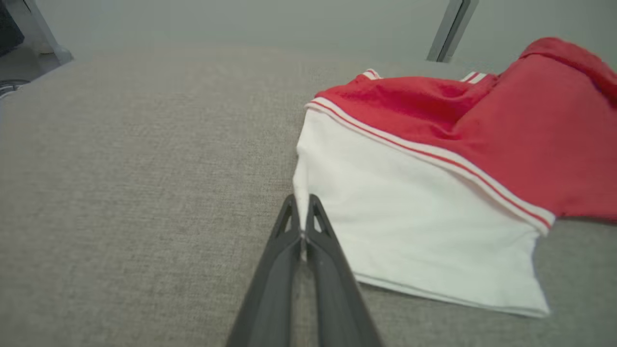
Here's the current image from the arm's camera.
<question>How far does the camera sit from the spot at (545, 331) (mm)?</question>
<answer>98 mm</answer>
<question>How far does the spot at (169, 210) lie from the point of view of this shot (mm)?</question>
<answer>124 mm</answer>
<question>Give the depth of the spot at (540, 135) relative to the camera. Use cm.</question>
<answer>15.9 cm</answer>
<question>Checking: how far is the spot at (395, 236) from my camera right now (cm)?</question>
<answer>12.3 cm</answer>
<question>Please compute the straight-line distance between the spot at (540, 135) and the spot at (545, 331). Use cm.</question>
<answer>13.0 cm</answer>
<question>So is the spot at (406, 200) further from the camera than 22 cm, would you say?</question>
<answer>No</answer>
